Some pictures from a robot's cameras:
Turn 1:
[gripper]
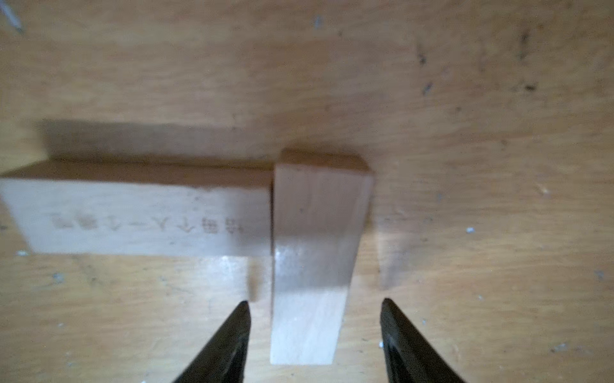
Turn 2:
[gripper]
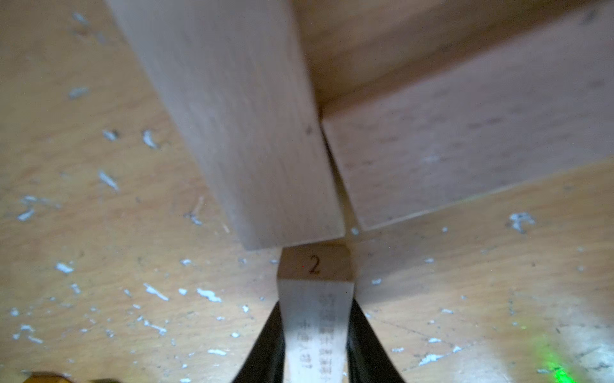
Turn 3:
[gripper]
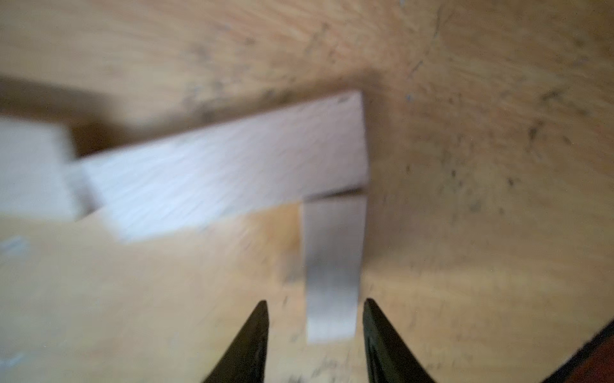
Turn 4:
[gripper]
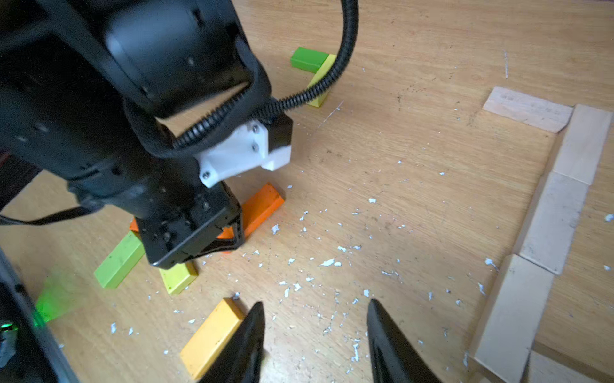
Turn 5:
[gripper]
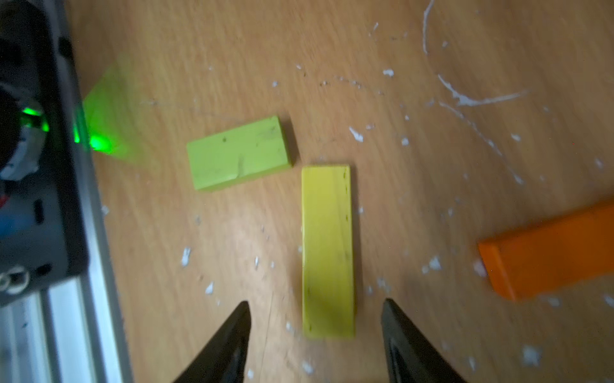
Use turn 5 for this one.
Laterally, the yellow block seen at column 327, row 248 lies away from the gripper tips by 9 millimetres to the right.
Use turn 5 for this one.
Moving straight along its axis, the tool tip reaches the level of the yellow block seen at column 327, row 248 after 30 millimetres.
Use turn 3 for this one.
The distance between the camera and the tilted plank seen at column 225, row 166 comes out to 69 millimetres.
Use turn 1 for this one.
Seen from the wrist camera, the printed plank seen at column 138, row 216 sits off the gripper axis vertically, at 53 millimetres up.
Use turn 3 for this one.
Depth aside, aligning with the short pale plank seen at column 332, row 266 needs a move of 9 millimetres to the right and 23 millimetres up.
